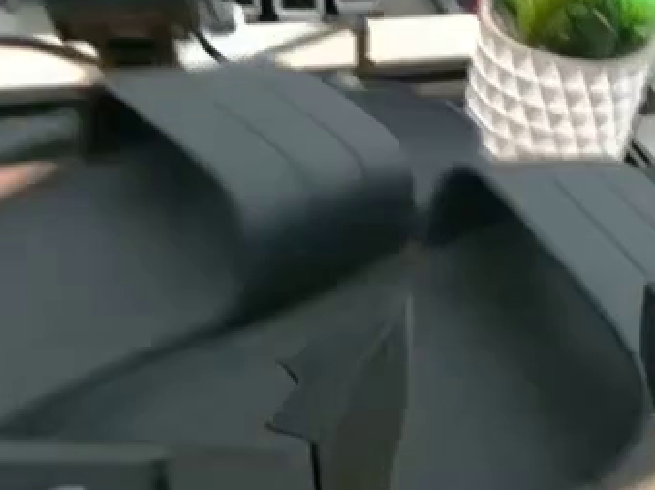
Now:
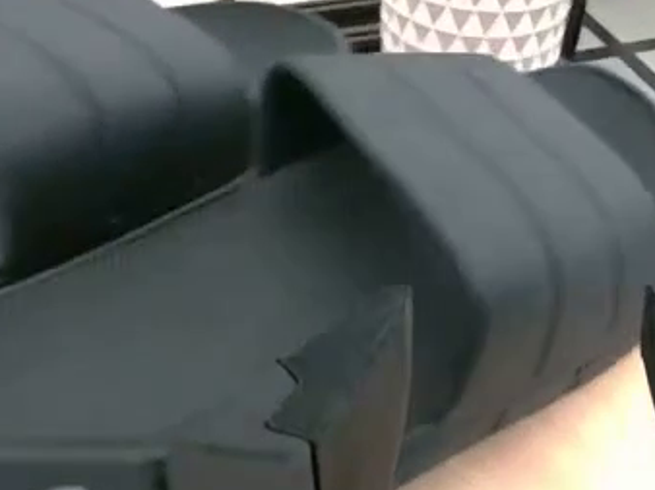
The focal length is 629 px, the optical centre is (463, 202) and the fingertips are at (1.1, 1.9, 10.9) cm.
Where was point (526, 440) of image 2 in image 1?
out of view
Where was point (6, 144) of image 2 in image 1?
[253, 219]
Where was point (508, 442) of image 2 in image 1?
out of view
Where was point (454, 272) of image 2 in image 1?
[618, 346]
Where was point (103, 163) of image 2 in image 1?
[312, 234]
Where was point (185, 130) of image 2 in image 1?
[368, 207]
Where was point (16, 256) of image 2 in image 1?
[238, 310]
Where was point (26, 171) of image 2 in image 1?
[263, 241]
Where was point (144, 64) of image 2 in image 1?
[341, 151]
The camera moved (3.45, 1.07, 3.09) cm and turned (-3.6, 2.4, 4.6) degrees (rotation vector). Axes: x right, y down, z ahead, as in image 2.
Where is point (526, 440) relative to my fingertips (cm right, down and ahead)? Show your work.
Same point in image 1: out of view, so can't triangulate
Depth: about 15.6 cm
Right of the camera = (x - centre x) * depth / focal length = (526 - 463) * 15.6 / 629 = 1.6 cm
Down from the camera = (y - centre y) * depth / focal length = (440 - 202) * 15.6 / 629 = 5.9 cm
Offset = (right, down, depth) - fingertips = (1.6, 5.9, 15.6) - (1.1, 1.9, 10.9) = (0.5, 4.0, 4.7) cm
Would closing now pinch that exact spot? no
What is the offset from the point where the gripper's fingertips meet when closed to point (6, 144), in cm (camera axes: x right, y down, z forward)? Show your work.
Same point in image 1: (253, 219)
Lens distortion: small
With the camera's turn undone = (253, 219) rotated by (3.6, -2.4, -4.6) degrees = (224, 198)
Disparity in x = 224 - 6 = 218 px
Pixels from centre = 224 - 463 = -239 px
Depth = (focal length * move right - pixels from centre * move ahead) / disparity = (629 * 3.45 - (-239) * 3.09) / 218 = (2170.05 - (-738.51)) / 218 = 2908.56 / 218 = 13.3 cm
Right of the camera = (x - centre x) * depth / focal length = (6 - 463) * 13.3 / 629 = -9.7 cm
Down from the camera = (y - centre y) * depth / focal length = (144 - 202) * 13.3 / 629 = -1.2 cm
Offset = (right, down, depth) - fingertips = (-9.7, -1.2, 13.3) - (1.1, 1.9, 10.9) = (-10.8, -3.1, 2.4) cm
Would closing now pinch that exact spot? no
